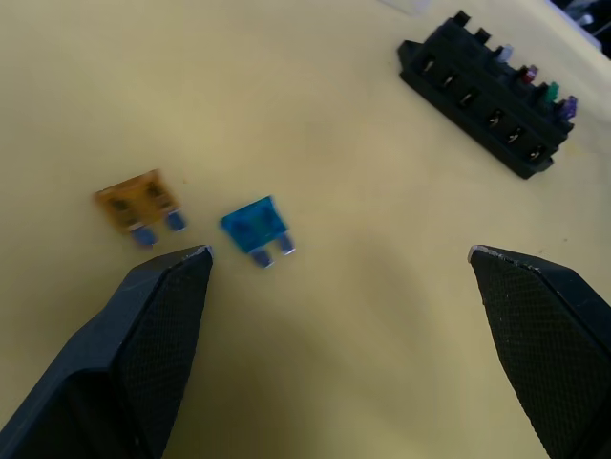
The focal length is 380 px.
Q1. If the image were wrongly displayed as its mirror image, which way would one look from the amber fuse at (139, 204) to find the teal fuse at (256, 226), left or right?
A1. Left.

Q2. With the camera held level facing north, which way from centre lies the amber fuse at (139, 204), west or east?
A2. West.

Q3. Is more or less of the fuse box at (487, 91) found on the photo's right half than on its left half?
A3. More.

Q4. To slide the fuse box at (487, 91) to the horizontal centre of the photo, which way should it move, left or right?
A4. Left.

